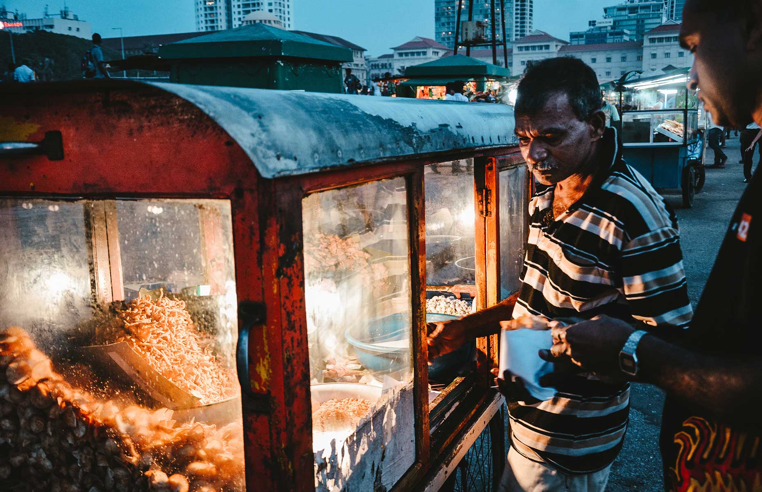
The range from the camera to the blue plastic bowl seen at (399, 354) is 1.80m.
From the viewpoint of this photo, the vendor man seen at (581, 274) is 1.55m away.
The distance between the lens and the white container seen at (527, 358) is 1.41m.
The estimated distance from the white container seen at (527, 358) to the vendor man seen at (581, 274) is 0.25m.
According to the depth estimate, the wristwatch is 1.21m from the camera.
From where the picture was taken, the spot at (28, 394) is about 1.50m away.
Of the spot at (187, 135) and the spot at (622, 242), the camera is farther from the spot at (622, 242).
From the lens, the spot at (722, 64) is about 1.11m away.
